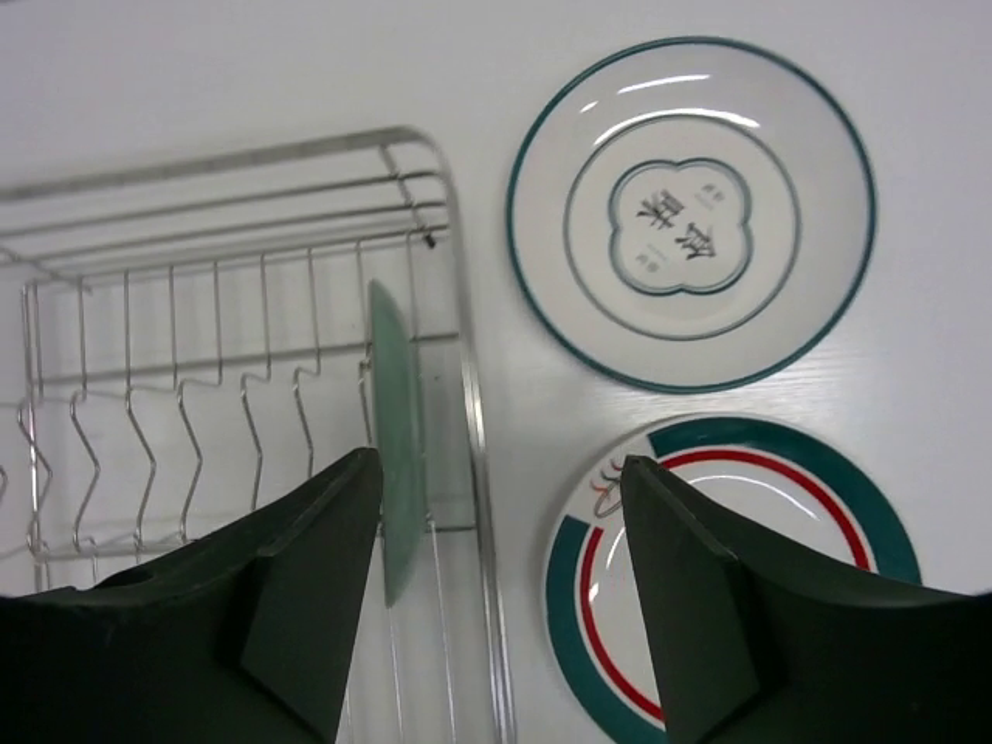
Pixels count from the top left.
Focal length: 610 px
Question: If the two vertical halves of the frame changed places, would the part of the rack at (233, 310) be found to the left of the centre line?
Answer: no

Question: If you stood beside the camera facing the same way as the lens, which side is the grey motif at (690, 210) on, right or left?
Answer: right

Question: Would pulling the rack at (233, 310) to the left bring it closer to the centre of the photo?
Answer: no

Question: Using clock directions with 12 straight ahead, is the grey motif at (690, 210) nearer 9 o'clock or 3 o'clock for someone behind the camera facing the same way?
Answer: 3 o'clock

